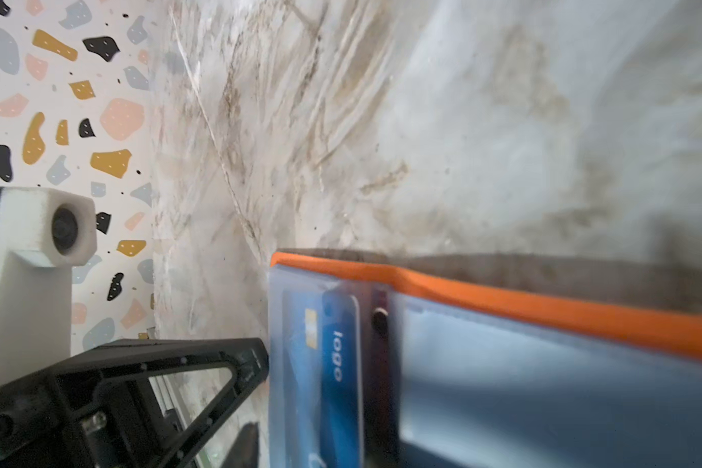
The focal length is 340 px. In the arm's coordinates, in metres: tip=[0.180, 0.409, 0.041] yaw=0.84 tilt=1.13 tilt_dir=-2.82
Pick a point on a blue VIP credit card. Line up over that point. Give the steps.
Blue VIP credit card: pixel (316, 466)
Spot straight below the gripper: (324, 434)
Gap right in the picture ≈ -0.004 m
Gap up in the picture ≈ -0.010 m
Picture right, in the arm's axes = (cos(yaw), sin(yaw)) = (cos(0.84), sin(0.84)) = (0.667, 0.745)
Picture up, in the arm's axes = (-sin(yaw), cos(yaw)) = (-0.745, 0.667)
Move = gap right * picture right + gap up * picture up = -0.004 * (0.667, 0.745) + (-0.010) * (-0.745, 0.667) = (0.005, -0.010) m
New position = tip + move = (0.180, 0.409) + (0.005, -0.010) = (0.185, 0.399) m
Distance to move = sqrt(0.005^2 + (-0.010)^2) = 0.011 m
Already lined up (within 0.02 m)? 0.011 < 0.02, so yes
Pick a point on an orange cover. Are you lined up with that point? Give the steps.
Orange cover: pixel (563, 314)
Spot straight below the gripper: (324, 434)
Gap right in the picture ≈ 0.054 m
Gap up in the picture ≈ 0.040 m
Picture right, in the arm's axes = (cos(yaw), sin(yaw)) = (cos(0.84), sin(0.84)) = (0.667, 0.745)
Picture up, in the arm's axes = (-sin(yaw), cos(yaw)) = (-0.745, 0.667)
Move = gap right * picture right + gap up * picture up = 0.054 * (0.667, 0.745) + 0.040 * (-0.745, 0.667) = (0.006, 0.067) m
New position = tip + move = (0.180, 0.409) + (0.006, 0.067) = (0.186, 0.476) m
Distance to move = sqrt(0.006^2 + 0.067^2) = 0.067 m
Lined up (within 0.02 m)? 0.067 >= 0.02, so no
